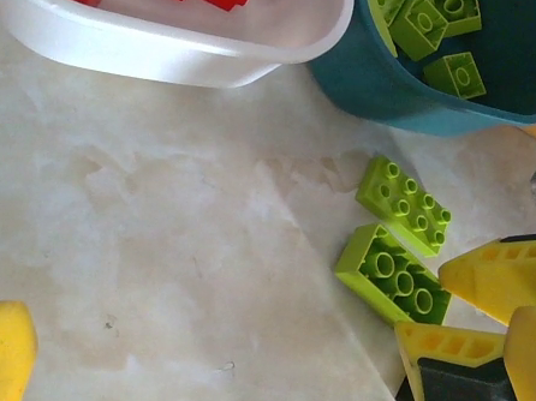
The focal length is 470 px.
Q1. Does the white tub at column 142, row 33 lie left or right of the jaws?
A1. Left

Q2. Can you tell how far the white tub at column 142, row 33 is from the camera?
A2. 0.162 m

